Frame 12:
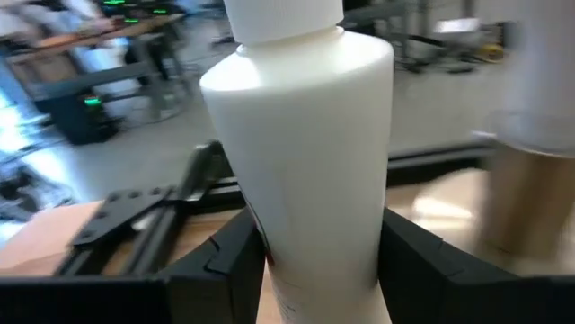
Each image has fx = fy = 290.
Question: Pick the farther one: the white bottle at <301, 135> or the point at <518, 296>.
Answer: the white bottle at <301, 135>

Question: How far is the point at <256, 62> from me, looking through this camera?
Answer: 0.065 m

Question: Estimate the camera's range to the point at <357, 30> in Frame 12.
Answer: 2.233 m

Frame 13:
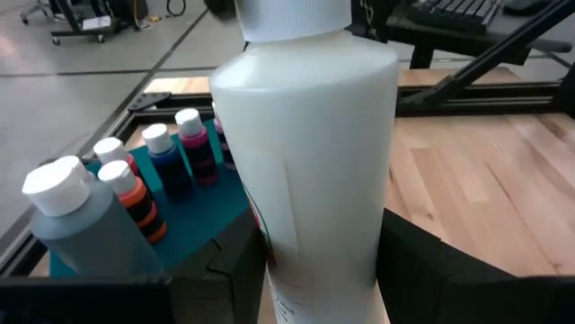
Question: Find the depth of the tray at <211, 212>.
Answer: 0.358 m

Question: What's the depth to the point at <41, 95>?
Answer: 2.430 m

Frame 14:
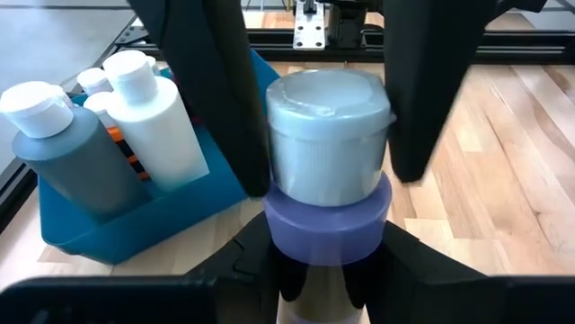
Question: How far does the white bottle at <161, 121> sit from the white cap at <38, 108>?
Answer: 0.065 m

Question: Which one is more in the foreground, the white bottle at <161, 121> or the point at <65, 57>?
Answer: the white bottle at <161, 121>

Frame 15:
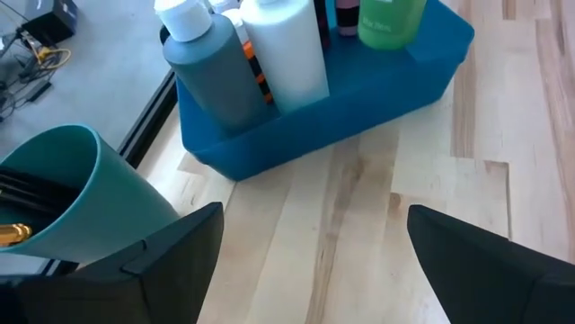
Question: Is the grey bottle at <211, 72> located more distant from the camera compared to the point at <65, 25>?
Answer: no

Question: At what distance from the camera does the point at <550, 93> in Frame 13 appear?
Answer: 0.488 m

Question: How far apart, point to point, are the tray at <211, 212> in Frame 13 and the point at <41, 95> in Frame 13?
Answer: 2.955 m

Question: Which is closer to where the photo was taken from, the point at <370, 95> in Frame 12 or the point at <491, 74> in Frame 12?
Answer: the point at <370, 95> in Frame 12

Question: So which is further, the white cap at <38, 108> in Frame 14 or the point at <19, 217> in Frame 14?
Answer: the point at <19, 217> in Frame 14

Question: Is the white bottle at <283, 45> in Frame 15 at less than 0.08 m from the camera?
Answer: no

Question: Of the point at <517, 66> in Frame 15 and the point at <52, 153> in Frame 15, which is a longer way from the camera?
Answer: the point at <517, 66> in Frame 15

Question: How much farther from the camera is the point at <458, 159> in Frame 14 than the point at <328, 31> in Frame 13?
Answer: 0.274 m

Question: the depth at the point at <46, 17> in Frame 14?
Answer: 2.421 m

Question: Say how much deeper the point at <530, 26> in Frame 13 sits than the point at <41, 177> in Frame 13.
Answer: 0.220 m

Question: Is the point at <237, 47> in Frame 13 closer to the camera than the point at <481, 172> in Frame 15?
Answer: no

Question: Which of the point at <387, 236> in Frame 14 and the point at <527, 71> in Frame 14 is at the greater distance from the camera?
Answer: the point at <527, 71> in Frame 14

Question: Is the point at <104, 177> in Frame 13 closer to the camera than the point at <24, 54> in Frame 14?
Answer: yes

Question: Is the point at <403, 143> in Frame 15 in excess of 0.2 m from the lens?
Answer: yes

